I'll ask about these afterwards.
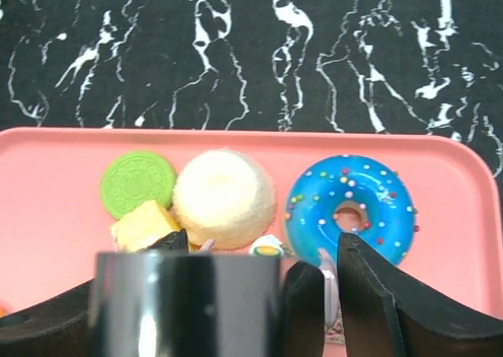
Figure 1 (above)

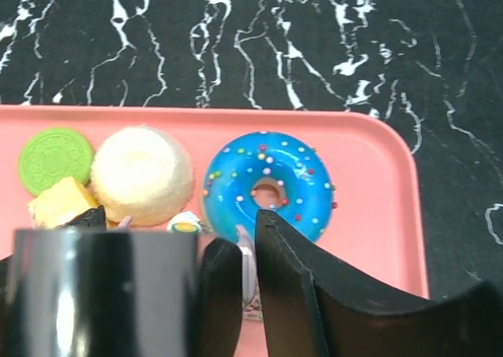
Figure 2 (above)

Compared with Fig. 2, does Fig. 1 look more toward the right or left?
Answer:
left
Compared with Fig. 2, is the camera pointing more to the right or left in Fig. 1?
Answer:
left
